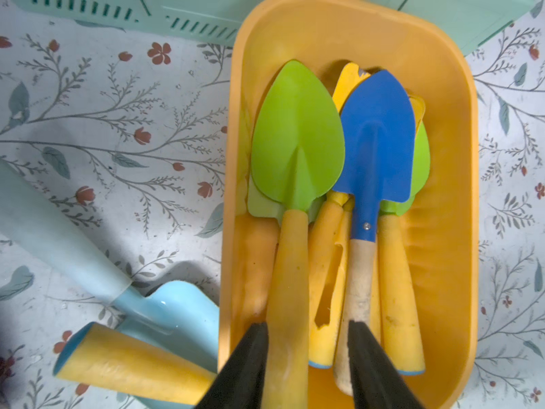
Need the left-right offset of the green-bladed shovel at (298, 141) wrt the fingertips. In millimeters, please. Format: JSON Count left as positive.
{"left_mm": 4}
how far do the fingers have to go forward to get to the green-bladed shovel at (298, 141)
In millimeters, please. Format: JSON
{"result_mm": 101}
